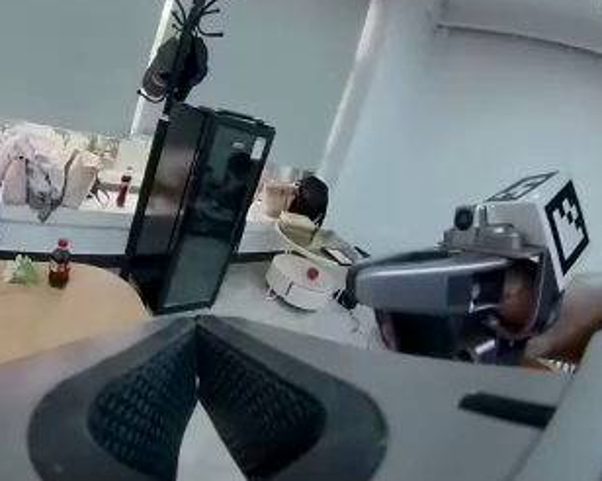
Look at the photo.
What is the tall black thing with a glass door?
A cabinet
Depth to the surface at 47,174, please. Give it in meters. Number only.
0.98
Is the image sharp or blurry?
Blurry
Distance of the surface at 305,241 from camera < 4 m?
Yes
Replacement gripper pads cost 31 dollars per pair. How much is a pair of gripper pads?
31 dollars
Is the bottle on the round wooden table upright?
Yes, it's upright
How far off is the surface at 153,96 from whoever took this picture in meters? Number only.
0.97
